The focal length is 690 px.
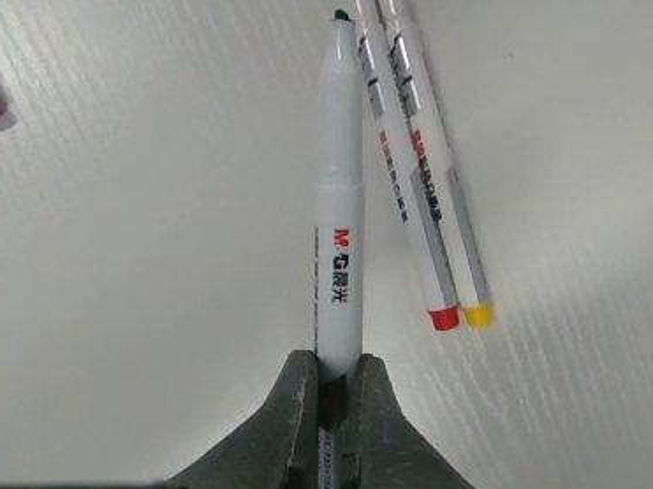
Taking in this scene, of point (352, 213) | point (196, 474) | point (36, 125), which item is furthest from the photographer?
point (36, 125)

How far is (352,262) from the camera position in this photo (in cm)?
13.3

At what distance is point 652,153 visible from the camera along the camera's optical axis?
0.753 ft

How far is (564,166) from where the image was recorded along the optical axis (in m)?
0.229

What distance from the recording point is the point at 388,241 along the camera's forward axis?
23.0 centimetres

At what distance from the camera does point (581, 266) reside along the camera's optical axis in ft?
0.766

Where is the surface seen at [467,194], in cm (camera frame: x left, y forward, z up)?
(-4.7, 22.9, 1.7)

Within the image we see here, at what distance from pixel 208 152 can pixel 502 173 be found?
3.79 inches

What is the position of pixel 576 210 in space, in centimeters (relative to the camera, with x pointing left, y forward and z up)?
(-8.5, 23.1, 1.2)

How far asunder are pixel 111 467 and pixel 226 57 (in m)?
0.142

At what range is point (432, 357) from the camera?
23.5cm

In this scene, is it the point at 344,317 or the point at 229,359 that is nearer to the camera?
the point at 344,317

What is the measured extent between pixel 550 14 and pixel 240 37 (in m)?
0.100

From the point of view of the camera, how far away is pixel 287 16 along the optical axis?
22.0 cm

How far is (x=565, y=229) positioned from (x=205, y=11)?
0.137 meters

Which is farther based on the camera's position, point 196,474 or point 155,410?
point 155,410

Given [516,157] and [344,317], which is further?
[516,157]

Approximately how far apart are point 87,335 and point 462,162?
0.445 feet

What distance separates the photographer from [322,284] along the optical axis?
0.135m

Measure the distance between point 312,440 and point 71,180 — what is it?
0.159 meters

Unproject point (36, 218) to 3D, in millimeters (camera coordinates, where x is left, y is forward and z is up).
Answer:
(92, 225, 8)

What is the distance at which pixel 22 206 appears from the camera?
8.82 inches

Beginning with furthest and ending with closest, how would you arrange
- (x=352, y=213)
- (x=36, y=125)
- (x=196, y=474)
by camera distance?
(x=36, y=125), (x=352, y=213), (x=196, y=474)
